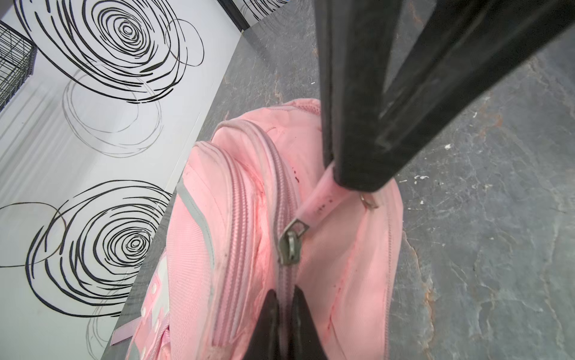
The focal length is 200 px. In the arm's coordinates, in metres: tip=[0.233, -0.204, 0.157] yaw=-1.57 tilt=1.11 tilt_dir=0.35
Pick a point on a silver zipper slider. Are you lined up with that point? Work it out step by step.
Silver zipper slider: at (290, 239)
Spot straight below the gripper: (368, 305)
Error right in the picture ~ 0.017 m, after correcting for the viewing angle (in raw pixels, the point is left of the landing spot)
Error up in the picture ~ 0.019 m
Picture right, in the arm's axes = (cos(yaw), sin(yaw)) = (cos(-1.57), sin(-1.57)) = (0.001, -1.000)
Picture up, in the arm's axes = (-sin(yaw), cos(yaw)) = (1.000, 0.001)
Move = error right * picture right + error up * picture up = 0.017 * (0.001, -1.000) + 0.019 * (1.000, 0.001) = (0.019, -0.017) m
New position = tip + move = (0.233, -0.204) + (0.019, -0.017) = (0.252, -0.221) m
Length of the move = sqrt(0.019**2 + (-0.017)**2) = 0.025 m
Lined up (within 0.02 m)? 0.025 >= 0.02, so no
